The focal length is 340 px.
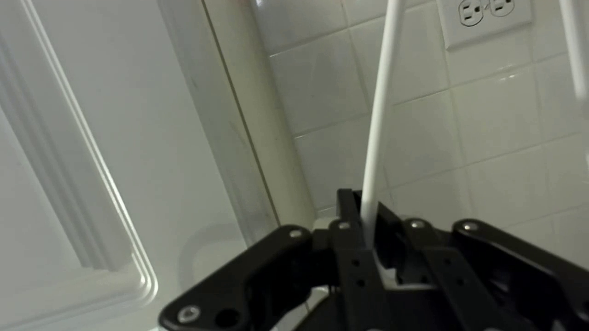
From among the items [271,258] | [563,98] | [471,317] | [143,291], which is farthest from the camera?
[563,98]

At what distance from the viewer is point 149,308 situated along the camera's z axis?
0.545ft

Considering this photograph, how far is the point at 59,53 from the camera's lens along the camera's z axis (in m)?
0.136

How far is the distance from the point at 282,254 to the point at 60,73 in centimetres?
11.8

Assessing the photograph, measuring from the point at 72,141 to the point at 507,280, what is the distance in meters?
0.174

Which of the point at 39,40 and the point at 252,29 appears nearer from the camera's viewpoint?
the point at 39,40

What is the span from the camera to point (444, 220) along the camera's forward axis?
0.483 m

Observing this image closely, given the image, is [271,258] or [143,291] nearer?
[271,258]

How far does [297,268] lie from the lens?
0.116m

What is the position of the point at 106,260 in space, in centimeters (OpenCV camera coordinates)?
(-9.1, 4.5, 16.2)

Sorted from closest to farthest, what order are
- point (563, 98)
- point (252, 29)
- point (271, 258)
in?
point (271, 258), point (252, 29), point (563, 98)

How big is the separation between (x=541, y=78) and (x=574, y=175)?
0.488 ft

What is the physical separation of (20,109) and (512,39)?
19.67 inches

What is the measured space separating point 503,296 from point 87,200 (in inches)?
6.64

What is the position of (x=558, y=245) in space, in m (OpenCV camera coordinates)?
(0.384, 0.114, 0.496)

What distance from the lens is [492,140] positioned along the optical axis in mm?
456

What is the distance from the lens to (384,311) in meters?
0.075

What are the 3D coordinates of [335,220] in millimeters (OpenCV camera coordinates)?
(15, 21, 131)

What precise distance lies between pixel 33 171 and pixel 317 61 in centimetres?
34.1

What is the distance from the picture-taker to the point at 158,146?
0.478 ft

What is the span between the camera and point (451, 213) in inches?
18.91

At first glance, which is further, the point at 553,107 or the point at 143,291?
the point at 553,107

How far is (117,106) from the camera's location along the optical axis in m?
0.142
